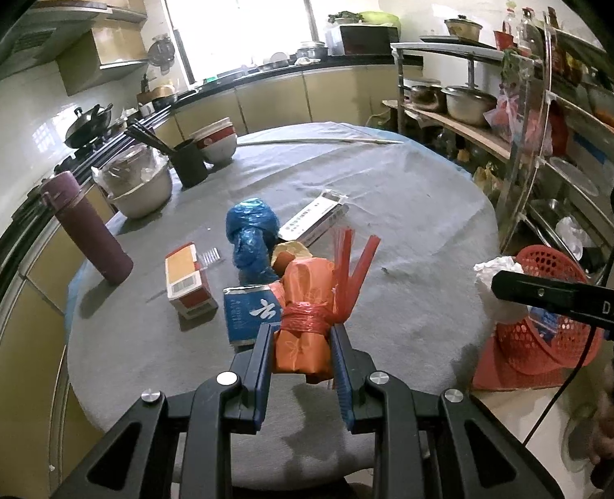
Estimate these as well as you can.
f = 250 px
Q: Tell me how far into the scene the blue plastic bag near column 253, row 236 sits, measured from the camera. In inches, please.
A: Approximately 11.3 in.
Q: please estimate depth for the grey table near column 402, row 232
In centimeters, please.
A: Approximately 32.8 cm.
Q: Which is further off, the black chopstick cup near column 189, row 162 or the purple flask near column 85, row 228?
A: The black chopstick cup.
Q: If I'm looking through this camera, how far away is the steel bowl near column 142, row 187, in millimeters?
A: Approximately 447 mm.
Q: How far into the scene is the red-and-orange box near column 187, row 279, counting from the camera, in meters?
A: Approximately 0.263 m.
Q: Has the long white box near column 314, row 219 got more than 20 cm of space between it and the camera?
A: Yes.
